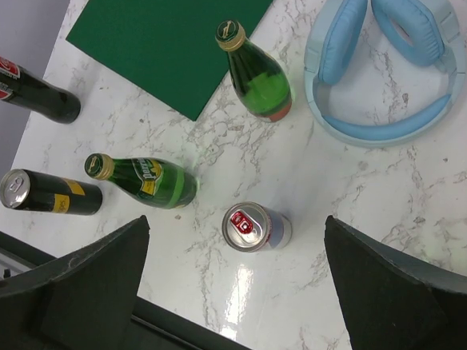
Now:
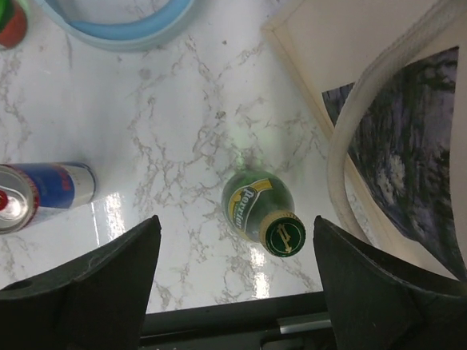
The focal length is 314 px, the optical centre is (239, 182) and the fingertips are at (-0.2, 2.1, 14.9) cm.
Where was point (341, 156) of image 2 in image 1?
out of view
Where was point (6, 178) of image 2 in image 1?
[257, 214]
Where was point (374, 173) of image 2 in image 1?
out of view
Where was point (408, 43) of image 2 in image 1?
out of view
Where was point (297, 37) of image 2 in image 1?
out of view
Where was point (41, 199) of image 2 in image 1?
[270, 236]
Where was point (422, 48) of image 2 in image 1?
out of view
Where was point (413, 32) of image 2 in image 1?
out of view
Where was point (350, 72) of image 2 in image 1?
out of view
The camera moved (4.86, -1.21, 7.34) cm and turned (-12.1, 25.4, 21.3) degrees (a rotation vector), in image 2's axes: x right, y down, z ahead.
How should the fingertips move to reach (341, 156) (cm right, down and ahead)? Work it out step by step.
Match in image 1: out of view, so can't triangulate
Depth by eye ≈ 24.4 cm
Right of the camera = (x − centre x) × depth ÷ focal length = (341 − 239) × 24.4 ÷ 314 = 7.9 cm
Down from the camera = (y − centre y) × depth ÷ focal length = (156 − 182) × 24.4 ÷ 314 = -2.0 cm
Offset = (right, down, depth) − fingertips = (7.9, -2.0, 24.4) − (-0.2, 2.1, 14.9) = (8.1, -4.1, 9.5) cm
If I closed now, would that point be between the fingertips? no
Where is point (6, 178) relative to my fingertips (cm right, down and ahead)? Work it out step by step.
Match in image 1: (257, 214)
Lens distortion: small
Corrected for the turn = (257, 214) rotated by (12.1, -25.4, -21.3) degrees = (113, 166)
Disparity in x = 113 − 6 = 107 px
Pixels from centre = 113 − 239 = -126 px
Depth = (focal length × move right − pixels from centre × move ahead) ÷ disparity = (314 × 4.86 − (-126) × 7.34) ÷ 107 = (1526.04 − (-924.84)) ÷ 107 = 2450.88 ÷ 107 = 22.9 cm
Right of the camera ≈ -17.2 cm
Down from the camera ≈ -0.3 cm
Offset = (right, down, depth) − fingertips = (-17.2, -0.3, 22.9) − (-0.2, 2.1, 14.9) = (-17.0, -2.4, 8.0) cm
If I closed now, would that point be between the fingertips? no
